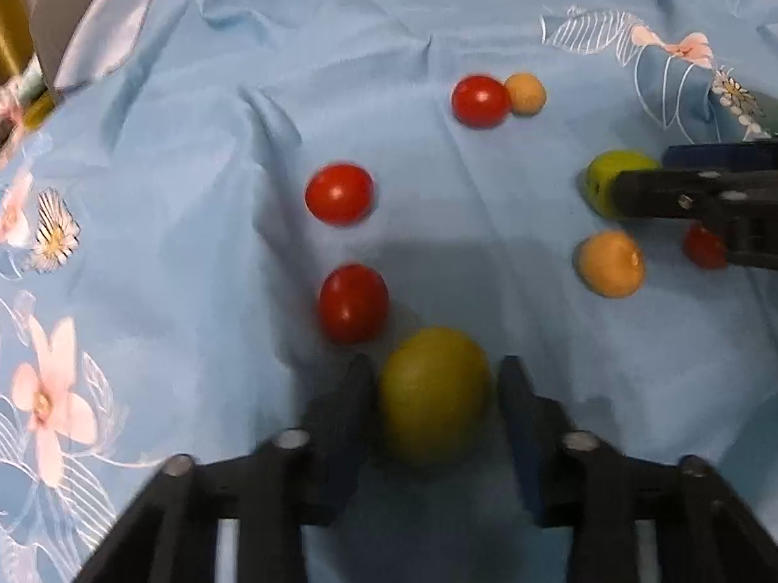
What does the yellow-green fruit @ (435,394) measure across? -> 33 millimeters
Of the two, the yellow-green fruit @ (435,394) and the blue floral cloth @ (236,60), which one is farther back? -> the blue floral cloth
